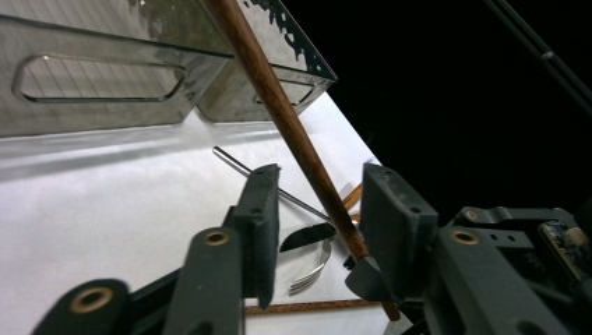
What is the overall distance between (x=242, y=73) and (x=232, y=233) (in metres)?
0.194

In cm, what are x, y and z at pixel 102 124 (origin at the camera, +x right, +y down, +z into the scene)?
(-12.2, -2.7, 19.0)

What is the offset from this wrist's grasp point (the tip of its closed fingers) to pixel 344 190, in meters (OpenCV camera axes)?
(0.049, 0.020, 0.258)

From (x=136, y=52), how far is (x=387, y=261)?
154mm

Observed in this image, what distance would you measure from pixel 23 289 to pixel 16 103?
8.4 cm

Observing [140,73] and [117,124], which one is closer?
[117,124]

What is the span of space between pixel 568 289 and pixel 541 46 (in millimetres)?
977

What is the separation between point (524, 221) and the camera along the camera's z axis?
15.5 cm

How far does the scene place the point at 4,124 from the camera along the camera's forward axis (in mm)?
148

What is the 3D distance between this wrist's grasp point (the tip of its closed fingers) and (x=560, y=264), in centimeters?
12.3

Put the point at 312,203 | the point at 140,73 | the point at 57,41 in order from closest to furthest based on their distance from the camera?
the point at 57,41 → the point at 140,73 → the point at 312,203

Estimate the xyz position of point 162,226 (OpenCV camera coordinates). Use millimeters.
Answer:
(-83, 37, 188)

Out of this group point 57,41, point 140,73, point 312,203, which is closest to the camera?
point 57,41

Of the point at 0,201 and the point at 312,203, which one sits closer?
the point at 0,201

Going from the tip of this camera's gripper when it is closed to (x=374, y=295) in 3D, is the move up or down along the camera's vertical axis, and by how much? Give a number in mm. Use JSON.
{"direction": "down", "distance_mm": 45}

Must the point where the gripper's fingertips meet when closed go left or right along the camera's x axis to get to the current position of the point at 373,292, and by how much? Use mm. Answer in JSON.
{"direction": "right", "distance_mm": 21}

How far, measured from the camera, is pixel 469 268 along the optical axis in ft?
0.199

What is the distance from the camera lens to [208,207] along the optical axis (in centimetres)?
22.0

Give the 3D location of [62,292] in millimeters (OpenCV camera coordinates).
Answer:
(-106, 57, 136)

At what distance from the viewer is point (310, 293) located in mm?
237

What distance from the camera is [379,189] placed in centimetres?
8.9

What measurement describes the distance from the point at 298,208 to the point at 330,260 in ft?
0.183

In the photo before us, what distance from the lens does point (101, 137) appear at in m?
0.194

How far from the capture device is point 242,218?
0.074 meters

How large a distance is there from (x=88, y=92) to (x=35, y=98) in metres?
0.060

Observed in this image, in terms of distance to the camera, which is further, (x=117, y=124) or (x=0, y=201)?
(x=117, y=124)

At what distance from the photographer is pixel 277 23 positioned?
385 millimetres
